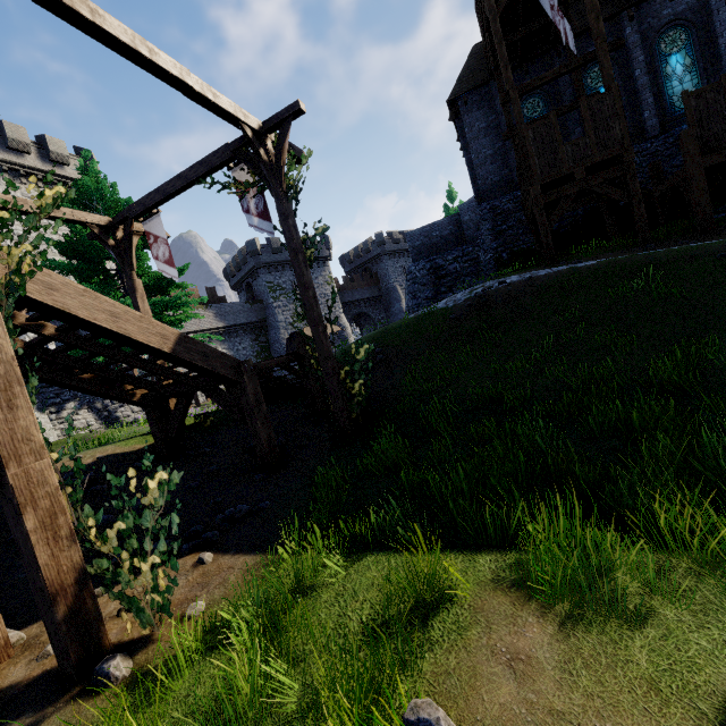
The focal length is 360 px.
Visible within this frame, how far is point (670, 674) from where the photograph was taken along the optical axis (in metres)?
2.11

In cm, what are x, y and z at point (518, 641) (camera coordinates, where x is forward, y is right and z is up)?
(256, 110, -197)

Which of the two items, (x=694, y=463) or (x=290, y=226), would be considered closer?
(x=694, y=463)

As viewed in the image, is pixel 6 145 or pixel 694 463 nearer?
pixel 694 463

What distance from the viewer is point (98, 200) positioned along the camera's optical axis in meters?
13.0

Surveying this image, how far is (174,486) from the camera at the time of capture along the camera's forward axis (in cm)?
355

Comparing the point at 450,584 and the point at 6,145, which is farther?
the point at 6,145

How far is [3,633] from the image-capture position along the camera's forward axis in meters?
3.88

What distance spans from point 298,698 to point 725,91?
18.2 meters

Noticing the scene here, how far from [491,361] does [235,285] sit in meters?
46.1

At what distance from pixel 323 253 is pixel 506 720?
161 feet

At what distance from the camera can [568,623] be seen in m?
2.60

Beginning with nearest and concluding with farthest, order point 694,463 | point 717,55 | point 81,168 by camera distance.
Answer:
point 694,463 < point 81,168 < point 717,55

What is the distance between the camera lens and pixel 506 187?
20281 millimetres

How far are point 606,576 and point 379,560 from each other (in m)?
2.09

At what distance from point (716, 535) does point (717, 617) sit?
2.18ft

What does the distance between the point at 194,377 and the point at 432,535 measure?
259 inches

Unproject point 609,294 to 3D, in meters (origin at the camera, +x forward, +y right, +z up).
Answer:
(9.71, 6.60, 1.84)

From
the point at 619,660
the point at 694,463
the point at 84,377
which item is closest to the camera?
the point at 619,660

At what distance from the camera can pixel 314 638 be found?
10.2 ft

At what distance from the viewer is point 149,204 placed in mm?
10164

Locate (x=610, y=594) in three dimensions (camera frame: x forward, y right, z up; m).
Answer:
(2.73, 1.86, -1.74)

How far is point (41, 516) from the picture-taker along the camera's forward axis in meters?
3.36
